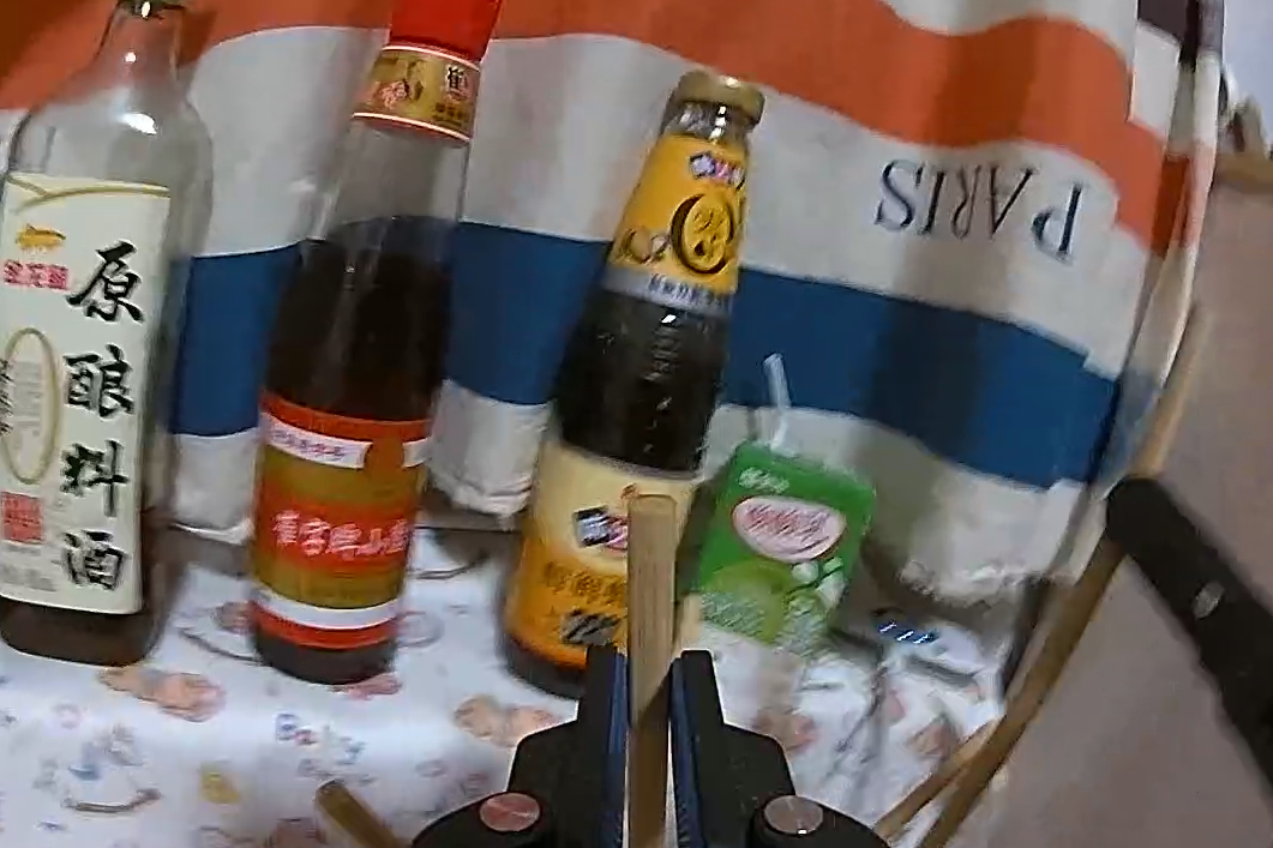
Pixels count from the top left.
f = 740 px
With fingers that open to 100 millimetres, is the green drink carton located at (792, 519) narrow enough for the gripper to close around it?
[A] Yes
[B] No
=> A
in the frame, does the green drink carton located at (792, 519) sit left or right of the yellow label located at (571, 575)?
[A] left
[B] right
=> B
